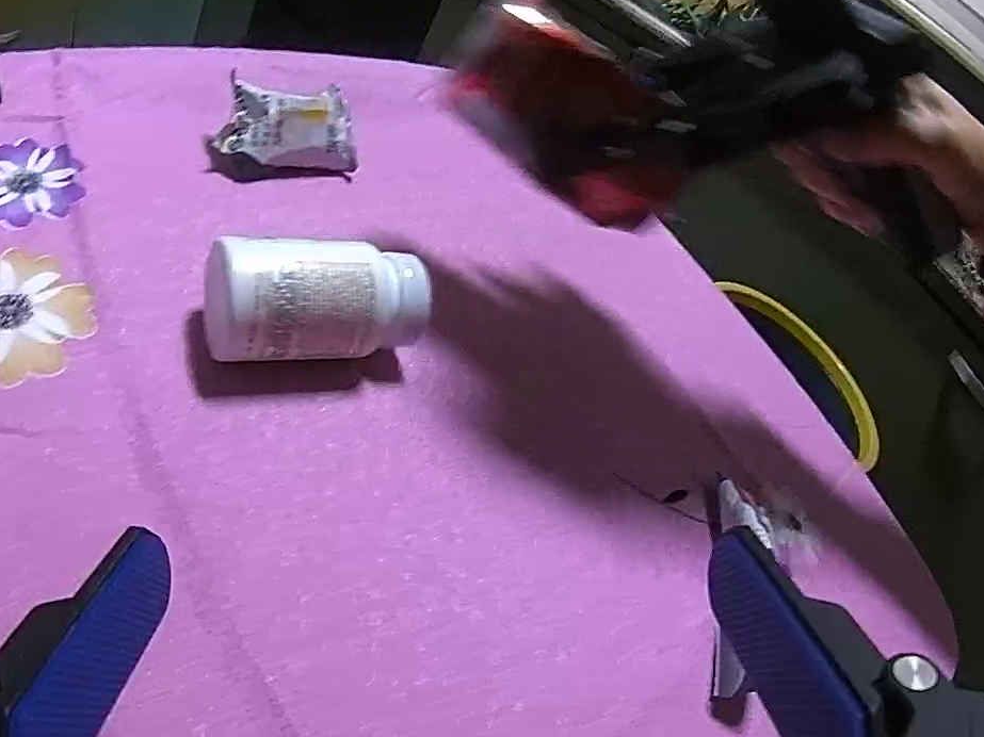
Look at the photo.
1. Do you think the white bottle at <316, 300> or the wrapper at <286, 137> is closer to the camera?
white bottle
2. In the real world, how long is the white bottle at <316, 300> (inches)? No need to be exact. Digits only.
4
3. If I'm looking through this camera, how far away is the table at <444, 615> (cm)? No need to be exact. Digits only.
21
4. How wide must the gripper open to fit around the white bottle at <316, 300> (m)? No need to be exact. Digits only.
0.05
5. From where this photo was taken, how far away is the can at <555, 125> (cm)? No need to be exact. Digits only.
26
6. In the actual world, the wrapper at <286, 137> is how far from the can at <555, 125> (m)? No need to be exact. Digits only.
0.15
